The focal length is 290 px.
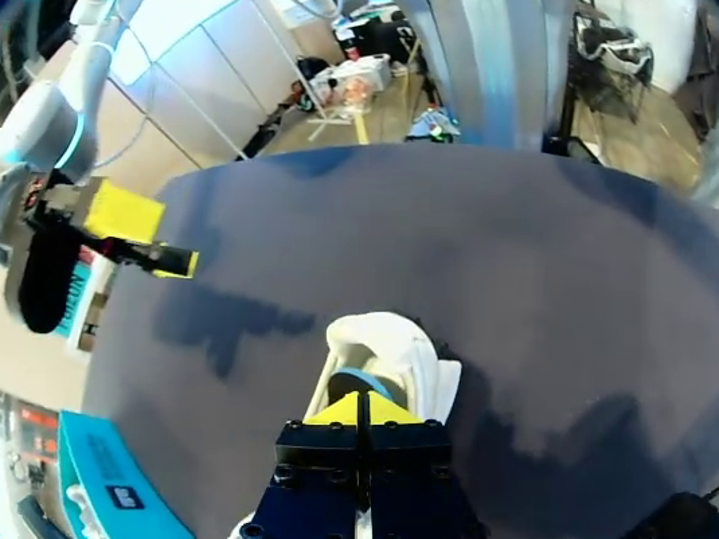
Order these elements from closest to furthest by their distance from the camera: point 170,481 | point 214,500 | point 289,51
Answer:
point 214,500 < point 170,481 < point 289,51

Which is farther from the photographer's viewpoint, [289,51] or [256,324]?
[289,51]

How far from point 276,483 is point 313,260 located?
0.937ft

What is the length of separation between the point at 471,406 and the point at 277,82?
2.78 metres

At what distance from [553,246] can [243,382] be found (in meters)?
0.37

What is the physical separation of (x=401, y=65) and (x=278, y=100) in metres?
1.14

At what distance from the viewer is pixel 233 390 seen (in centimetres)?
29.7

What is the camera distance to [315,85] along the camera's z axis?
6.461 ft

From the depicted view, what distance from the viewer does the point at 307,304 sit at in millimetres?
310

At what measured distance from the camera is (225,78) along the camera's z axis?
1.69 m

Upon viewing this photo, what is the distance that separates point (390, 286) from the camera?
0.926 ft

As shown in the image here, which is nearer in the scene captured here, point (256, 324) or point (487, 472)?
point (487, 472)

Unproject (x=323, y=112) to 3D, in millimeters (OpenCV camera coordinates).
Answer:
(-284, -1224, 1958)

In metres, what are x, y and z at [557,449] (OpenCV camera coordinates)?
(0.163, 0.146, 0.156)

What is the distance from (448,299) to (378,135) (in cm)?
164.4

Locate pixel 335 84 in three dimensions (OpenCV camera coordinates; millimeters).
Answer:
(-198, -1481, 1913)

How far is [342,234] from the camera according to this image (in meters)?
0.34

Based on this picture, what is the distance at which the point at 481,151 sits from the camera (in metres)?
0.32

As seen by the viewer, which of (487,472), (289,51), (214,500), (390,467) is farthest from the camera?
(289,51)

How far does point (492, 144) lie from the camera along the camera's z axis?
60.7 cm

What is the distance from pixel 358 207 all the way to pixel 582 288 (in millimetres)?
269

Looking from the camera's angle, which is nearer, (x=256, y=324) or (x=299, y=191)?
(x=256, y=324)

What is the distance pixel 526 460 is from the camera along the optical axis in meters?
0.16
